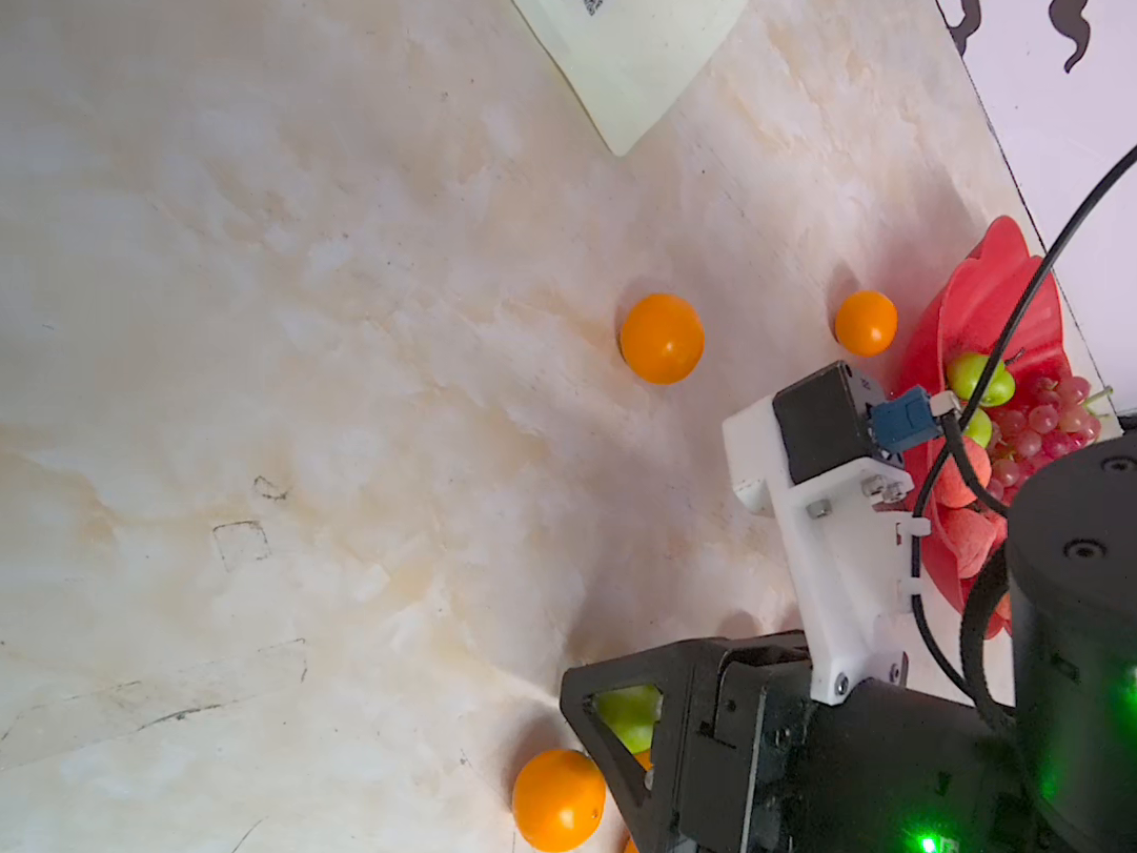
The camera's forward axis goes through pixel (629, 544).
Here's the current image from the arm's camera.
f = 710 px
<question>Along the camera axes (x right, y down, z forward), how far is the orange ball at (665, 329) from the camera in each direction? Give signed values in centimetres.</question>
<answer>(0.8, -6.9, 26.8)</answer>
